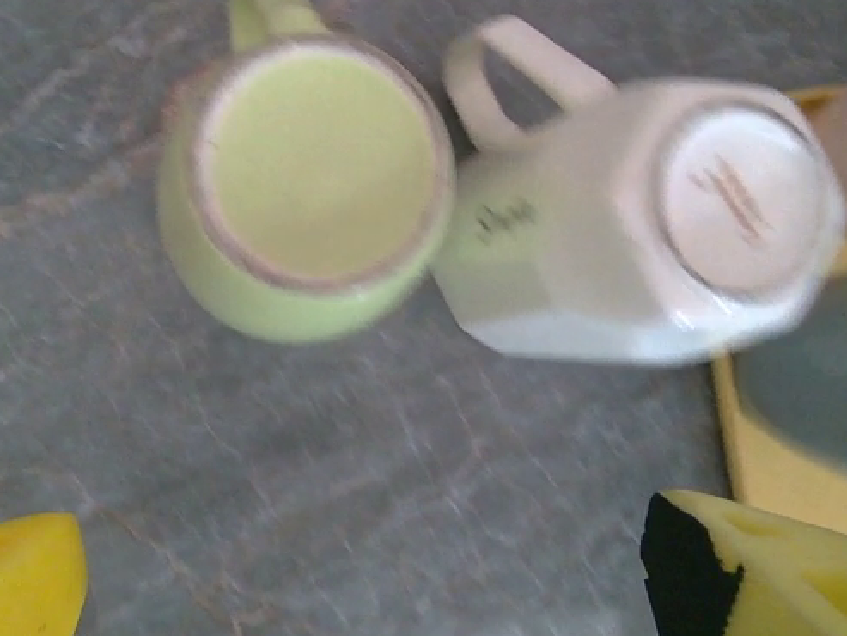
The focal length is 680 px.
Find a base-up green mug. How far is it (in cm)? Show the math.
Position in the image: (304, 174)
Endpoints: (174, 110), (442, 235)
Size in pixels = √((442 − 174)² + (235 − 110)²) = 296 px
Real size ≈ 6.6 cm
Distance = focal length × real size ÷ size in pixels = 680 × 6.6 ÷ 296 = 15.2 cm
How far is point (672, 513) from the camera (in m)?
0.083
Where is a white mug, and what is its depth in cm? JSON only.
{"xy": [660, 226], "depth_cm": 15.0}
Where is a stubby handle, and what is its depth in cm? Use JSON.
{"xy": [560, 74], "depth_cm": 18.8}
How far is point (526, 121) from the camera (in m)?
0.265
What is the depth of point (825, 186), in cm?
15.8
